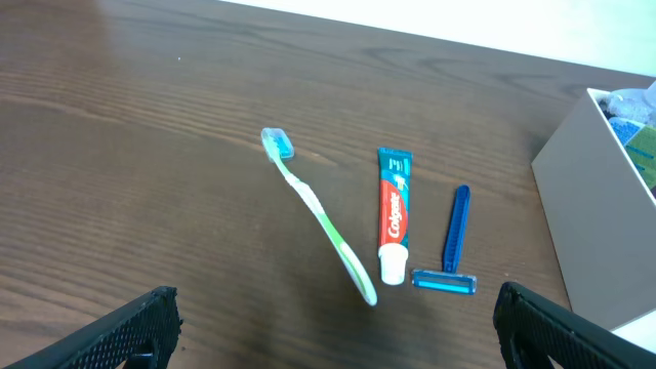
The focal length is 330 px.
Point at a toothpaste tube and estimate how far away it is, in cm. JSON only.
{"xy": [395, 159], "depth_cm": 31.8}
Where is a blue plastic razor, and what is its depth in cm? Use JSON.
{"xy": [445, 281], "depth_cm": 24.2}
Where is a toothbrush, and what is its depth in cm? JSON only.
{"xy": [277, 142], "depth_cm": 31.8}
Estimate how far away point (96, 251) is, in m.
0.237
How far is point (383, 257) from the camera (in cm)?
24.2
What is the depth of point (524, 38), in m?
0.536
